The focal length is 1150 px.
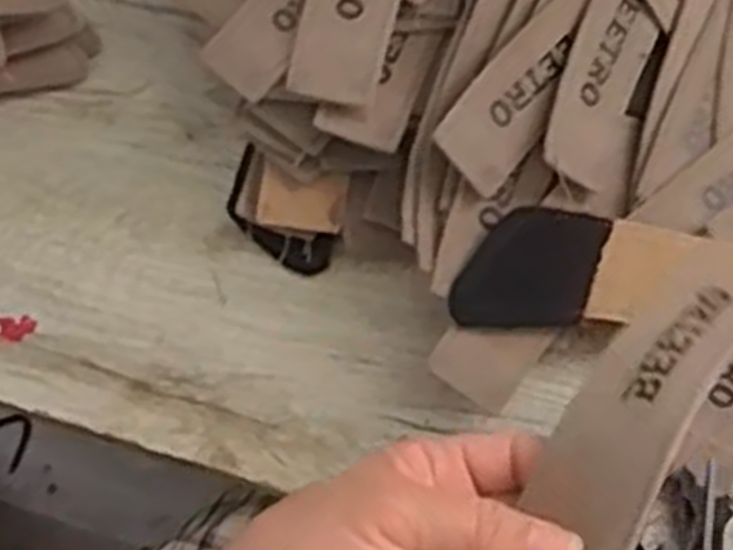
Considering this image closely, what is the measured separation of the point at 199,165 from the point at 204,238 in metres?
0.038

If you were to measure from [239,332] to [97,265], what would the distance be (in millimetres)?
74

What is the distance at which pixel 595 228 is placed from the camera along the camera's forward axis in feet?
1.596

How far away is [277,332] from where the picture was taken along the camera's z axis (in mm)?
522

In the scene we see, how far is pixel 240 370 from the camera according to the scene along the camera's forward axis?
51.4 centimetres

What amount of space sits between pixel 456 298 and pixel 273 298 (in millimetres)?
93

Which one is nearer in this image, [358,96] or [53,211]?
[358,96]

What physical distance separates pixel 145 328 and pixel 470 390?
0.507ft

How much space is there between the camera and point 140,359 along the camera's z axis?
520mm

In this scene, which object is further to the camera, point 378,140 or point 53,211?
point 53,211

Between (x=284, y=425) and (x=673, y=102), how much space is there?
0.225 meters

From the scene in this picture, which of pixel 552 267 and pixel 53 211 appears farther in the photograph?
pixel 53 211

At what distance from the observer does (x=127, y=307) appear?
1.742ft

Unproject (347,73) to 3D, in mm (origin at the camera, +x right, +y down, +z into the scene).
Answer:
(-8, -86, 497)

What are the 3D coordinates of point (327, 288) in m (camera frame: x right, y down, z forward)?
(-0.018, 0.007, 0.528)

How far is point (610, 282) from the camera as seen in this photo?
0.484m

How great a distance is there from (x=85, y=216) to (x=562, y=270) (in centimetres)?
22.6

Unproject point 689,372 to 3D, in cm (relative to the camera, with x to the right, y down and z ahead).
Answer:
(10.1, 3.0, 35.2)

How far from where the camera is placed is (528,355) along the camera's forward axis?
0.485 metres

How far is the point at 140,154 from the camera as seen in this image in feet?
1.844

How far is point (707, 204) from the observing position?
1.628 ft
